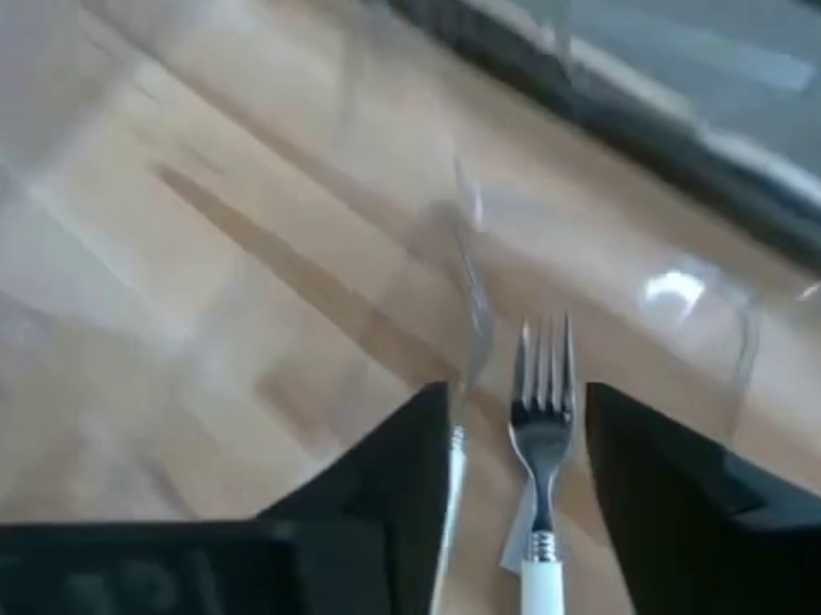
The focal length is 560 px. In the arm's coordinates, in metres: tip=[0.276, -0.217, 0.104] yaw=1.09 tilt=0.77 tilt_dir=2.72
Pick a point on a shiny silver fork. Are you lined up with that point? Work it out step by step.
Shiny silver fork: pixel (543, 390)
Going straight down, the gripper lands at: (518, 470)
Error right in the picture ≈ 0.010 m
Error up in the picture ≈ 0.028 m
Picture right, in the arm's axes = (cos(yaw), sin(yaw)) = (cos(1.09), sin(1.09)) = (0.462, 0.887)
Picture up, in the arm's axes = (-sin(yaw), cos(yaw)) = (-0.887, 0.462)
Move = error right · picture right + error up · picture up = 0.010 · (0.462, 0.887) + 0.028 · (-0.887, 0.462) = (-0.020, 0.022) m
Target = tip + move = (0.276, -0.217) + (-0.020, 0.022) = (0.256, -0.195) m
Distance to move = √((-0.020)² + 0.022²) = 0.030 m
Lined up (within 0.02 m)? 0.030 ≥ 0.02, so no
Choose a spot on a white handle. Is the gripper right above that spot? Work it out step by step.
White handle: pixel (543, 588)
Going straight down, the gripper lands at: (518, 470)
Error right in the picture ≈ 0.007 m
Error up in the picture ≈ -0.040 m
Picture right, in the arm's axes = (cos(yaw), sin(yaw)) = (cos(1.09), sin(1.09)) = (0.462, 0.887)
Picture up, in the arm's axes = (-sin(yaw), cos(yaw)) = (-0.887, 0.462)
Move = error right · picture right + error up · picture up = 0.007 · (0.462, 0.887) + (-0.040) · (-0.887, 0.462) = (0.039, -0.012) m
Target = tip + move = (0.276, -0.217) + (0.039, -0.012) = (0.315, -0.229) m
Distance to move = √(0.039² + (-0.012)²) = 0.041 m
Lined up (within 0.02 m)? 0.041 ≥ 0.02, so no
